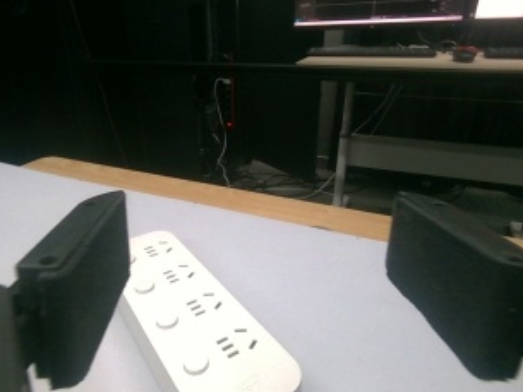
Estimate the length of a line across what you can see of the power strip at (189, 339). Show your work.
Actual size ≈ 7.3 cm
Edges: (154, 374), (233, 298)
Apparent size = sqrt((233 - 154)^2 + (374 - 298)^2) = 110 px
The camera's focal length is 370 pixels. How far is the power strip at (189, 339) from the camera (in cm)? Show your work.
Depth = focal length * actual size / apparent size = 370 * 7.3 / 110 = 24.6 cm
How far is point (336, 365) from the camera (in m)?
0.253
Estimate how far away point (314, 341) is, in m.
0.272
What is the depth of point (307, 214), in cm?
47.7
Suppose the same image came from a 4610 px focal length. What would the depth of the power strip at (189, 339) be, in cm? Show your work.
Depth = focal length * actual size / apparent size = 4610 * 7.3 / 110 = 305.9 cm
